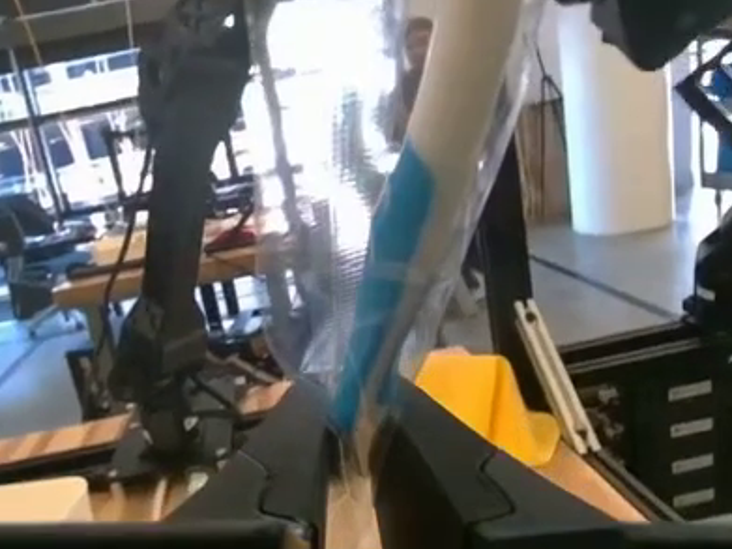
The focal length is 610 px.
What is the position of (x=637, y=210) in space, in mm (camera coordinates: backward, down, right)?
(-4107, -405, 1727)

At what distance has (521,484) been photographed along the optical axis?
6.7 centimetres

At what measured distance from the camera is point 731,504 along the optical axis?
684 millimetres

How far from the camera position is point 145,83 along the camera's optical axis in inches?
17.25

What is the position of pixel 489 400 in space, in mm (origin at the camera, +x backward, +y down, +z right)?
(-530, 108, 104)

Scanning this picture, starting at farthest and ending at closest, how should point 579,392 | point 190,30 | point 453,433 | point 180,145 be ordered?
point 579,392, point 180,145, point 190,30, point 453,433

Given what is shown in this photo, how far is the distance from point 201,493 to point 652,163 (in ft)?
14.51

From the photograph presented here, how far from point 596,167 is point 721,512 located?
3.70 meters

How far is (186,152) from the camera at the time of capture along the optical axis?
0.46m

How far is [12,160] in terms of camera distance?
4108 millimetres

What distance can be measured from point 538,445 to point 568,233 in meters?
4.35

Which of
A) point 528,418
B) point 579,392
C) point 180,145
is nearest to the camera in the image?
point 180,145

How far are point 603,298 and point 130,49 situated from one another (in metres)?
3.41

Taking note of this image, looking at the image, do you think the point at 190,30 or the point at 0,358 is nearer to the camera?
the point at 190,30

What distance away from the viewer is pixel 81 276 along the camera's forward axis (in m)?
1.92

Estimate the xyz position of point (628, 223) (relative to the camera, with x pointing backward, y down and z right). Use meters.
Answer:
(-4.134, -0.324, 1.681)

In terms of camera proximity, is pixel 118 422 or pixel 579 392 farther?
pixel 118 422

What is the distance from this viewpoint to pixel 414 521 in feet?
0.26

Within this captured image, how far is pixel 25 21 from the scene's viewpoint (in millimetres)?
3949

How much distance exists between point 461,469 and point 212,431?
570 millimetres

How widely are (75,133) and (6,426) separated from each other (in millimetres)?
2268

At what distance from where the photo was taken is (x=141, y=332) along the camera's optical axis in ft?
1.77

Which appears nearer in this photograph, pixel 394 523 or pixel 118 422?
pixel 394 523
